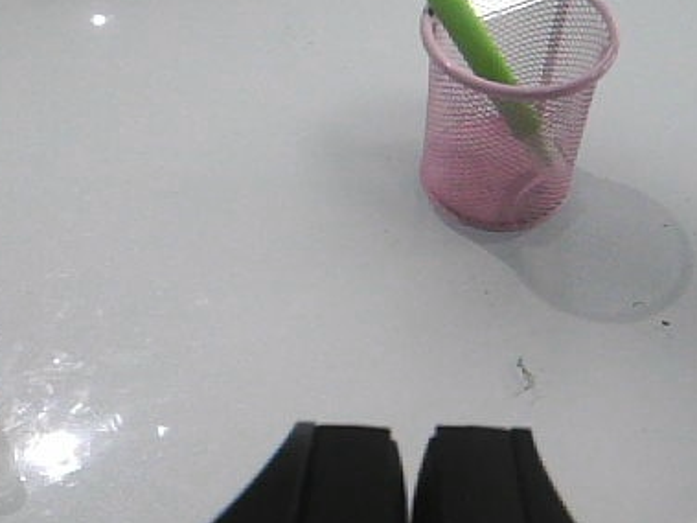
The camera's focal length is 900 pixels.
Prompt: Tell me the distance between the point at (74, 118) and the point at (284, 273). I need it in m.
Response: 0.163 metres

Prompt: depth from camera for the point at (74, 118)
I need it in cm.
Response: 51.8 centimetres

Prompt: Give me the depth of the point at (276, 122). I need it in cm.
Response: 51.2 centimetres

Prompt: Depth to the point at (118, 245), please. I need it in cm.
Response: 46.1 centimetres

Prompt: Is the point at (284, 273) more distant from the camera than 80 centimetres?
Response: no

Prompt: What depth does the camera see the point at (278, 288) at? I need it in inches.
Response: 17.4 inches

